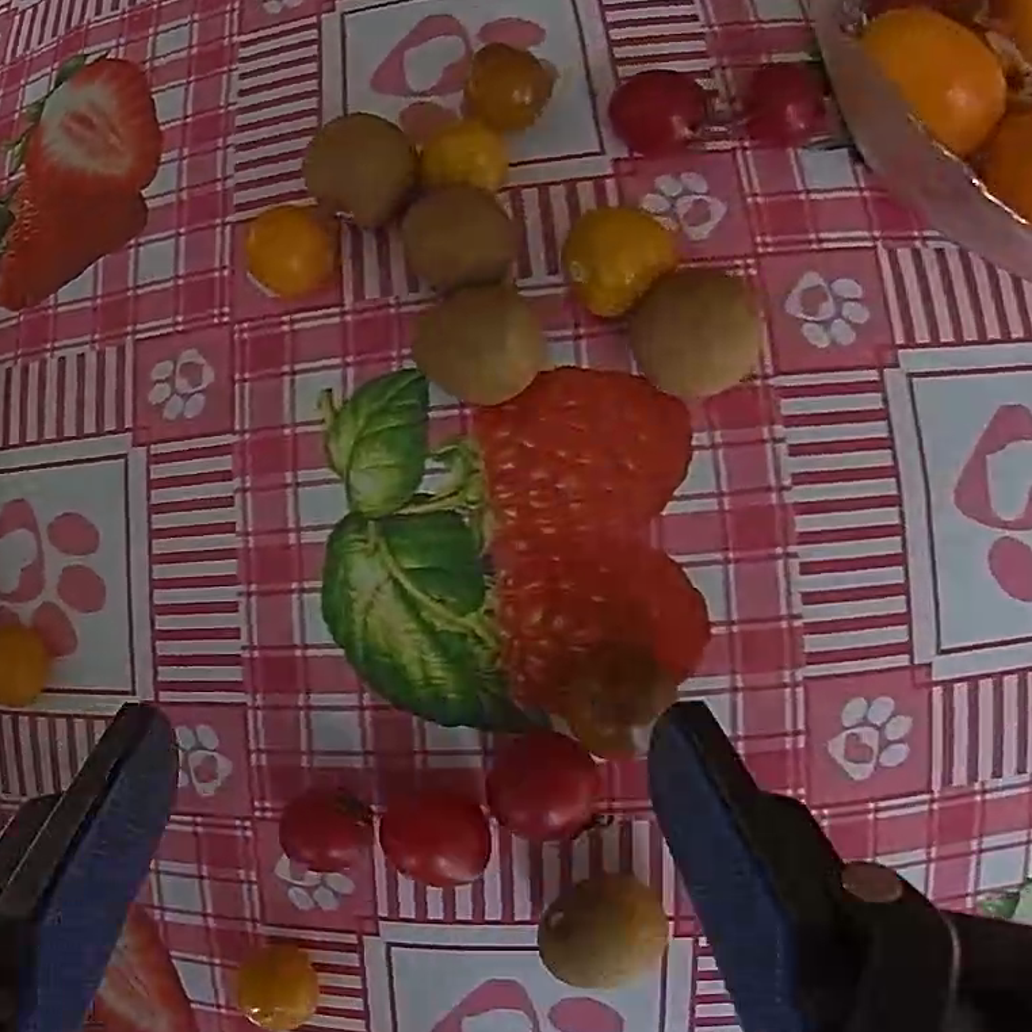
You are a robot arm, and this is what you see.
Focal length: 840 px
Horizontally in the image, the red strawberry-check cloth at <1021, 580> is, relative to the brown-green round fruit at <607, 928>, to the right.
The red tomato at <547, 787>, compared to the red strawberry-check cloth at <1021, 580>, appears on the left side in the image.
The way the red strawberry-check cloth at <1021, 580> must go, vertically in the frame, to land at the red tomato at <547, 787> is down.
